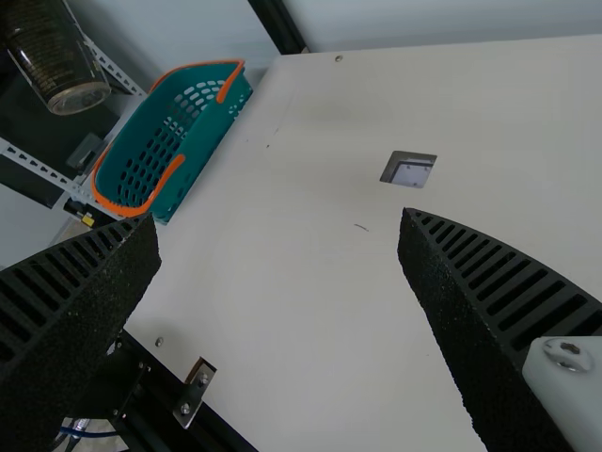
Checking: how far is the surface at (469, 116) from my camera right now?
Approximately 18.4 in
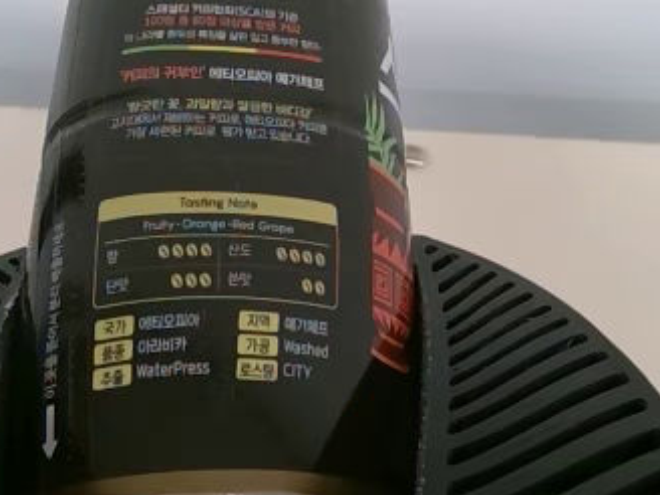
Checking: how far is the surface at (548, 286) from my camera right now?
Approximately 12.8 in
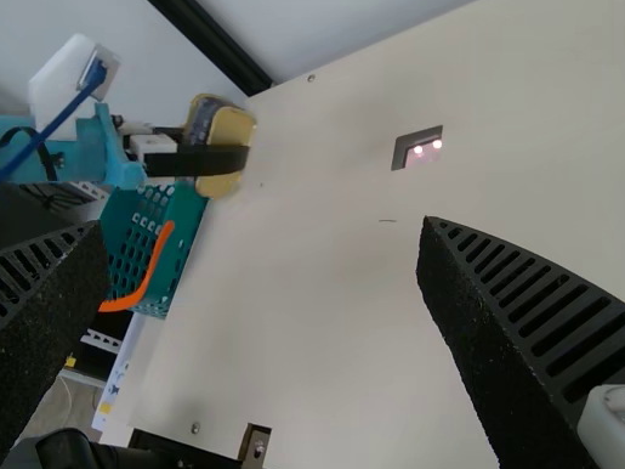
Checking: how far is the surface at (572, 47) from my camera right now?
Approximately 19.6 in
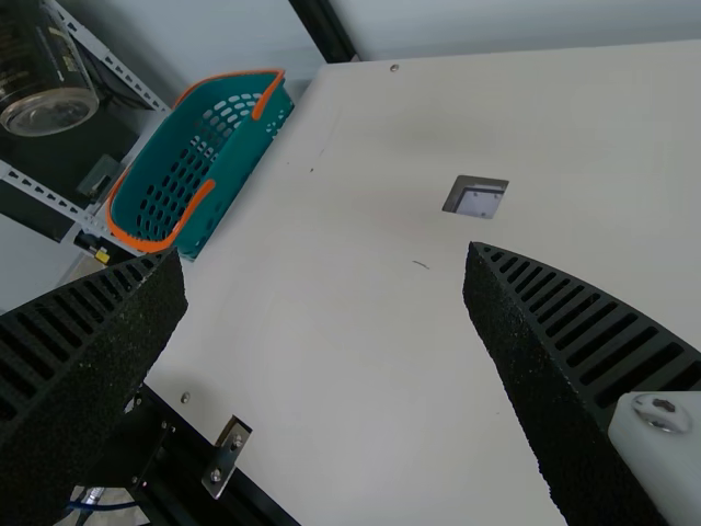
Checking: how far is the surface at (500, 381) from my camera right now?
Approximately 14.7 in
